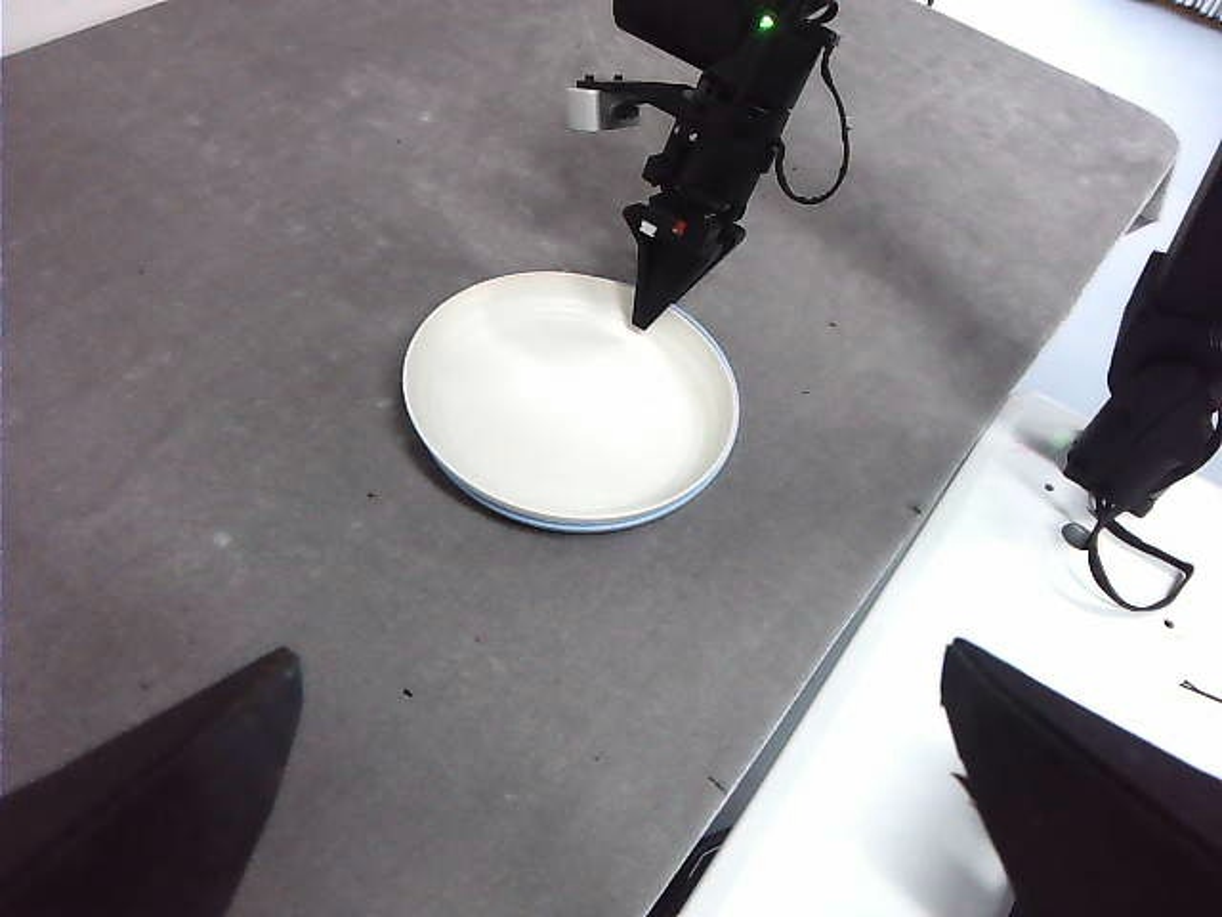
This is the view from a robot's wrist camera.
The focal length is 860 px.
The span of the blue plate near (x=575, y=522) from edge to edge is eight inches.
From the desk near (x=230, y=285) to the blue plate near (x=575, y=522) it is twelve inches.
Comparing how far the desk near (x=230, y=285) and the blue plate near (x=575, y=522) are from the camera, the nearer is the blue plate.
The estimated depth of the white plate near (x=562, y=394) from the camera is twenty-two inches.
